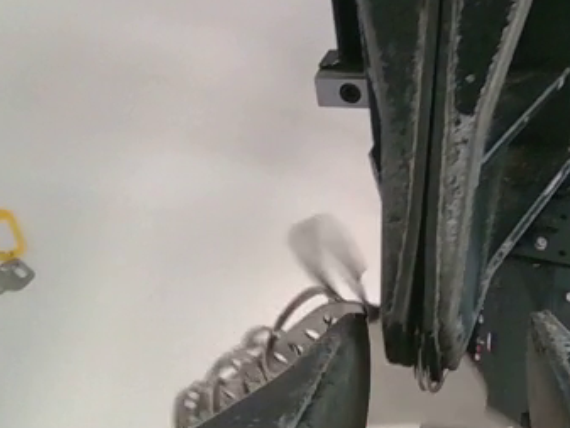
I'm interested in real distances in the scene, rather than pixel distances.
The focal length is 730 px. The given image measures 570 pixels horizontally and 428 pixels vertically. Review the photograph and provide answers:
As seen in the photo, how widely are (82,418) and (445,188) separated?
0.45 metres

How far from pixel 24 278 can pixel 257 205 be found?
18.0 centimetres

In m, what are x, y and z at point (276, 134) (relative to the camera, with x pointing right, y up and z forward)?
(-0.004, 0.071, 0.678)

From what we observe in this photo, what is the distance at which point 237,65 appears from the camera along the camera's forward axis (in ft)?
2.39

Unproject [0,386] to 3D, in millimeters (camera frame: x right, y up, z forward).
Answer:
(-185, -117, 539)

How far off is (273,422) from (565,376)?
43 millimetres

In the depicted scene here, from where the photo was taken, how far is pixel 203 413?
530 millimetres

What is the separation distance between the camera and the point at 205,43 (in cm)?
74.4

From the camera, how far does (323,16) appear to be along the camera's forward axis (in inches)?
30.55

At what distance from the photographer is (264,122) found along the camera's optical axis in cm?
68.7

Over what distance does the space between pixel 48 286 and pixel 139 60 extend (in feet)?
0.81

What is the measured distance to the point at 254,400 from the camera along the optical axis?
0.10m

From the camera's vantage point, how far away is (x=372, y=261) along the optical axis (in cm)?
60.1

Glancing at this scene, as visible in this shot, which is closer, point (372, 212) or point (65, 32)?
point (372, 212)

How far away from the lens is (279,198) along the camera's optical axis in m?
0.64

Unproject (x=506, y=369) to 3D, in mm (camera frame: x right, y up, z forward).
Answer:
(170, -121, 538)

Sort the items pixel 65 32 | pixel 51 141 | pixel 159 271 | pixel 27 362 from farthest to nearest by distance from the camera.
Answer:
pixel 65 32 > pixel 51 141 > pixel 159 271 > pixel 27 362

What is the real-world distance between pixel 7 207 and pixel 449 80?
1.808 feet

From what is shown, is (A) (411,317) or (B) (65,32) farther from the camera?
(B) (65,32)

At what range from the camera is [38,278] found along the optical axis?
588 millimetres

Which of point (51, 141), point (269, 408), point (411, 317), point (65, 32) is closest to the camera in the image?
point (269, 408)

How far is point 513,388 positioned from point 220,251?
255 millimetres
